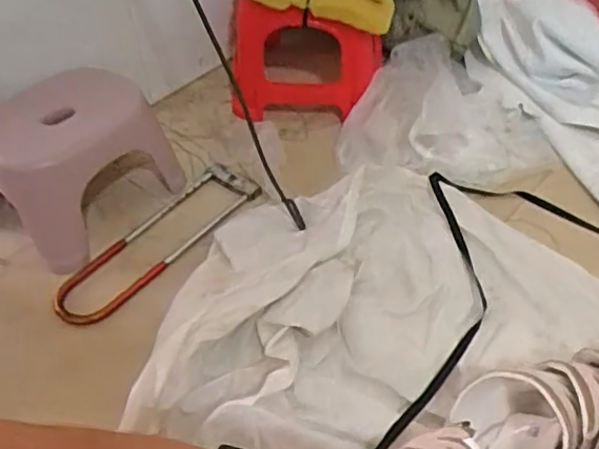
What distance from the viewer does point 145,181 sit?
1178 millimetres

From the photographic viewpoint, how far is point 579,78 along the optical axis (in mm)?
1325

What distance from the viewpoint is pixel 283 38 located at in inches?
61.82

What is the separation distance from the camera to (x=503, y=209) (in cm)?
114.3

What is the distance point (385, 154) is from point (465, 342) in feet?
1.28

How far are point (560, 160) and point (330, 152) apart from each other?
0.44 meters

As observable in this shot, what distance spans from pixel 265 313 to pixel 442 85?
0.70 meters

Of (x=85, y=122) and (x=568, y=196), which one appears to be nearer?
(x=85, y=122)

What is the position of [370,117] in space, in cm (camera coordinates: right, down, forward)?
(14.7, -22.3, 132.8)

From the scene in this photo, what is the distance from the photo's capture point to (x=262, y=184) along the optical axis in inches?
45.50

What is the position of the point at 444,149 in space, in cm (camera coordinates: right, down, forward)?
(27.6, -14.2, 120.5)

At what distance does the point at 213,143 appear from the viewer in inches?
48.67

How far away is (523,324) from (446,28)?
0.78m

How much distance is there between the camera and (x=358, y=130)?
1.27m

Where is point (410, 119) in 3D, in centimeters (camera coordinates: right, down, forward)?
(22.9, -21.7, 131.6)

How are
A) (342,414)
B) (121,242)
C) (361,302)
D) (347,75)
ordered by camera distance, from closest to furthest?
(342,414)
(361,302)
(121,242)
(347,75)

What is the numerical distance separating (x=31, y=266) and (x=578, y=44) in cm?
111.2

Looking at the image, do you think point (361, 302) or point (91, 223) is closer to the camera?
point (361, 302)

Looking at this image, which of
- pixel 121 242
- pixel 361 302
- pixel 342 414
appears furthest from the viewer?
pixel 121 242

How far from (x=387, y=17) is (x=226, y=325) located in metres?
0.64

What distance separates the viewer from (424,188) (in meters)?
1.13

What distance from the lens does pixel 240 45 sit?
4.319 ft

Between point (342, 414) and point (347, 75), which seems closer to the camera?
point (342, 414)
